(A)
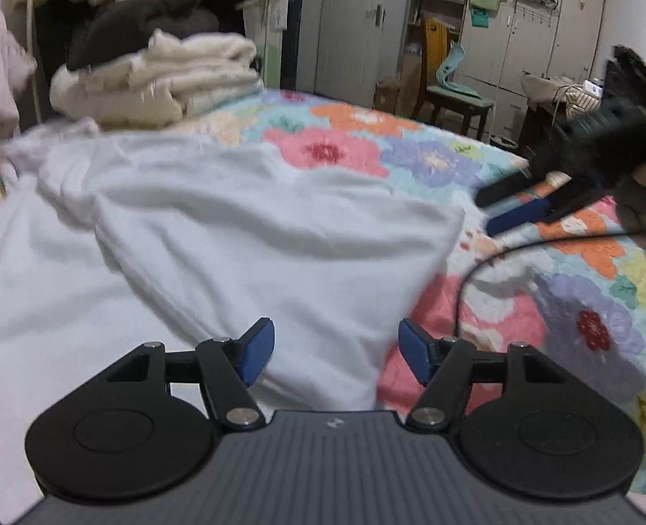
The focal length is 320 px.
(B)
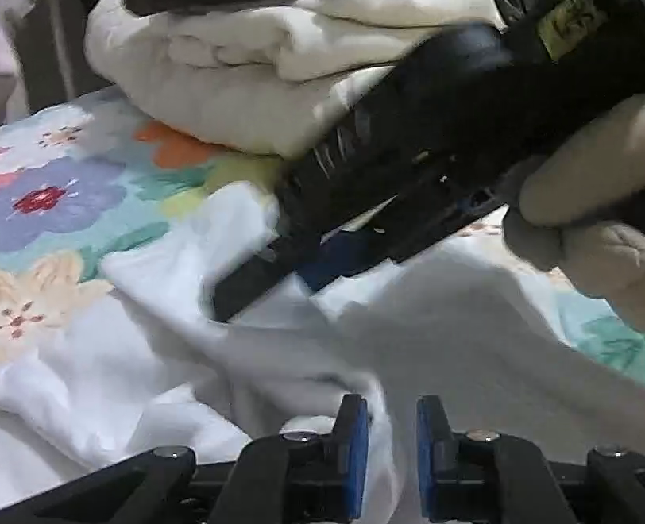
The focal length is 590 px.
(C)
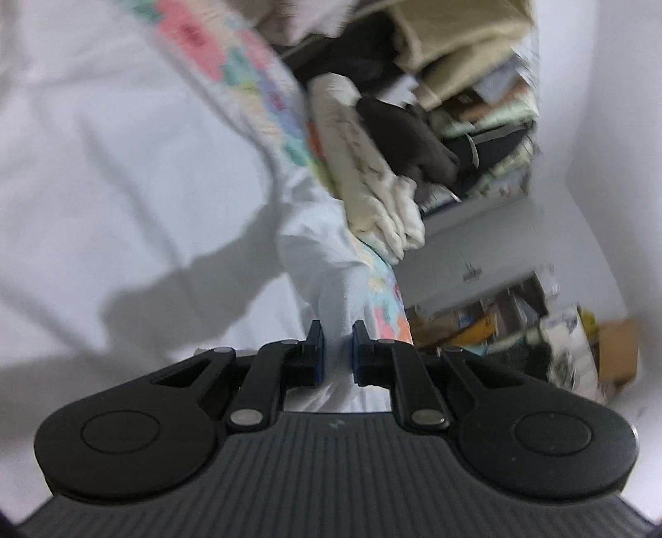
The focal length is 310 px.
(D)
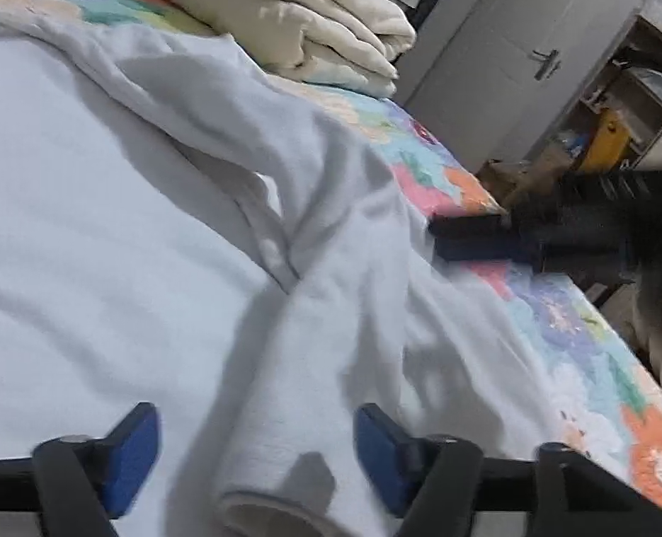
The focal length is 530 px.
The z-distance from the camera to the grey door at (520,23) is 107.5 inches.
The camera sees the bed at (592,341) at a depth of 21.3 inches.
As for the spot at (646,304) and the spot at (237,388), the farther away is the spot at (646,304).
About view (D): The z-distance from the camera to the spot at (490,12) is 112.4 inches.
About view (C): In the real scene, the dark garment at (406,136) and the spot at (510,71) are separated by 37.0 inches, point to point.
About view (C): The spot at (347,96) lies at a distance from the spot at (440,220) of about 111.7 inches.
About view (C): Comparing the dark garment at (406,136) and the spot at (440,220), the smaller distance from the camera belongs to the dark garment at (406,136).
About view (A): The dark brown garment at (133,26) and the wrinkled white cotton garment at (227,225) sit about 16.6 inches from each other.
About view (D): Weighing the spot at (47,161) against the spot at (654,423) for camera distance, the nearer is the spot at (47,161).
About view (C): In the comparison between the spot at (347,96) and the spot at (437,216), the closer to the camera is the spot at (347,96).
